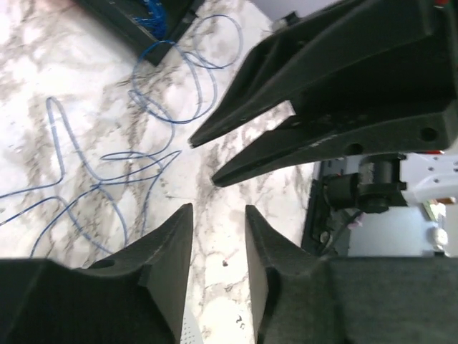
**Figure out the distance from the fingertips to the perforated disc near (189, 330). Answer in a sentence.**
Distance from the claw tips to the perforated disc near (189, 330) is estimated at 18.9 centimeters.

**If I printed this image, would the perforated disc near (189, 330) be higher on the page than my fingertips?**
No.

